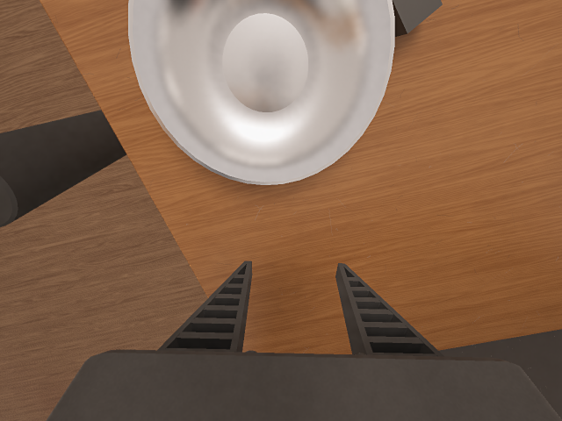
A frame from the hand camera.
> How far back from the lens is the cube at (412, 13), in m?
Approximately 0.190 meters.
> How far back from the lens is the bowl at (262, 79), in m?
Approximately 0.230 meters.
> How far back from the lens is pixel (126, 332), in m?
Approximately 1.696 meters.
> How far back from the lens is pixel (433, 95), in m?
Approximately 0.245 meters.
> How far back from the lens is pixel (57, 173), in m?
Approximately 0.315 meters.
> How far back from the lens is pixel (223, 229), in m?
Approximately 0.313 meters.
